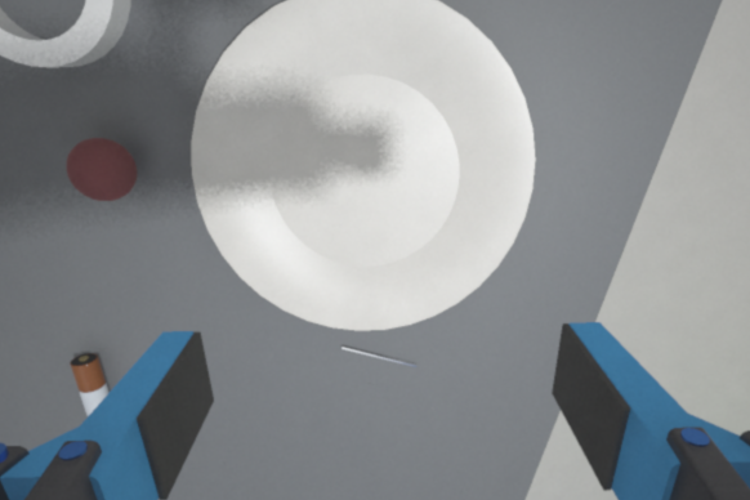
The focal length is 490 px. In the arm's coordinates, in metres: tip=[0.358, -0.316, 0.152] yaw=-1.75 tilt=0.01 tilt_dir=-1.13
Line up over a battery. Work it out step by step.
Battery: at (89, 380)
Spot straight below the gripper: (374, 182)
Gap right in the image ~ -0.244 m
Gap up in the image ~ -0.158 m
Image right, in the arm's axes = (cos(yaw), sin(yaw)) = (cos(-1.75), sin(-1.75)) = (-0.178, -0.984)
Image up, in the arm's axes = (-sin(yaw), cos(yaw)) = (0.984, -0.178)
Move = gap right * image right + gap up * image up = -0.244 * (-0.178, -0.984) + (-0.158) * (0.984, -0.178) = (-0.112, 0.268) m
Target = tip + move = (0.358, -0.316) + (-0.112, 0.268) = (0.246, -0.048) m
Distance to move = sqrt((-0.112)**2 + 0.268**2) = 0.290 m
Lined up to begin with (within 0.02 m)? 0.290 >= 0.02, so no
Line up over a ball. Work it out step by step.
Ball: at (101, 169)
Spot straight below the gripper: (374, 182)
Gap right in the image ~ -0.179 m
Gap up in the image ~ 0.021 m
Image right, in the arm's axes = (cos(yaw), sin(yaw)) = (cos(-1.75), sin(-1.75)) = (-0.178, -0.984)
Image up, in the arm's axes = (-sin(yaw), cos(yaw)) = (0.984, -0.178)
Move = gap right * image right + gap up * image up = -0.179 * (-0.178, -0.984) + 0.021 * (0.984, -0.178) = (0.053, 0.172) m
Target = tip + move = (0.358, -0.316) + (0.053, 0.172) = (0.411, -0.144) m
Distance to move = sqrt(0.053**2 + 0.172**2) = 0.180 m
Lined up to begin with (within 0.02 m)? 0.180 >= 0.02, so no
